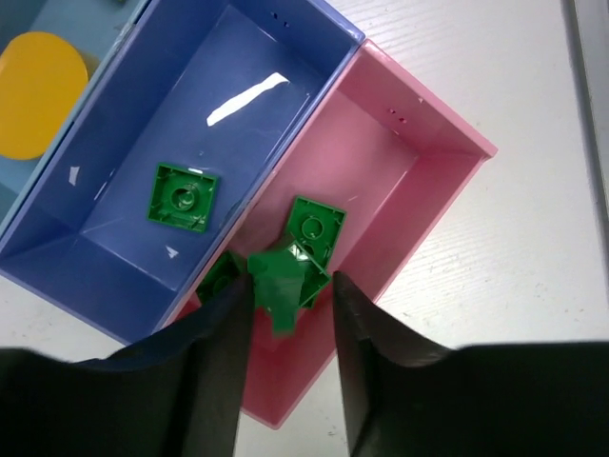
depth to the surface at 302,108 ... 8.6 inches
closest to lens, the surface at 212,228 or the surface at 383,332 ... The surface at 383,332
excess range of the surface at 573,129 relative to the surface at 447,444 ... 8.1 inches
